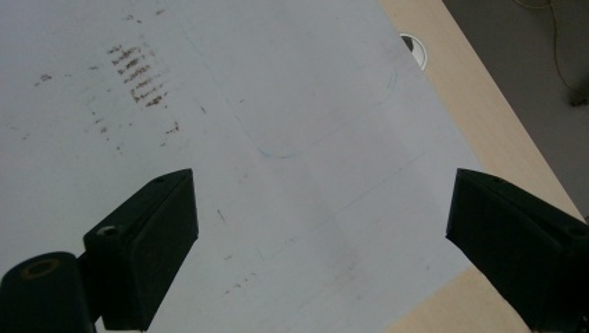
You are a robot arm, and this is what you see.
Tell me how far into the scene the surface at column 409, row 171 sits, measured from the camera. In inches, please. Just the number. 12.7
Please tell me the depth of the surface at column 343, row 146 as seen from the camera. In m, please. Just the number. 0.317
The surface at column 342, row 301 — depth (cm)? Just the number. 30.0
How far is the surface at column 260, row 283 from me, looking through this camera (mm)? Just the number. 292
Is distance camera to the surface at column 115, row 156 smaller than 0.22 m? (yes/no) No.
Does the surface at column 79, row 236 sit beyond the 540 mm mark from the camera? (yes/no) No.
